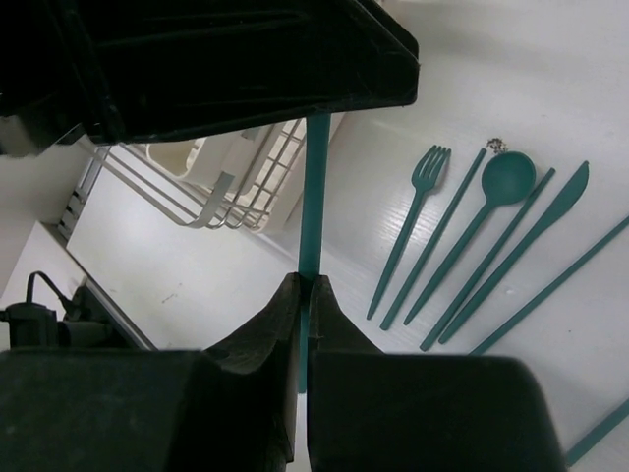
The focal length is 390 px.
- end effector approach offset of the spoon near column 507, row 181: 161 millimeters
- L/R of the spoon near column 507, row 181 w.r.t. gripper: right
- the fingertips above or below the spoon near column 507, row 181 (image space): below
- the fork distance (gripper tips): 249 millimeters
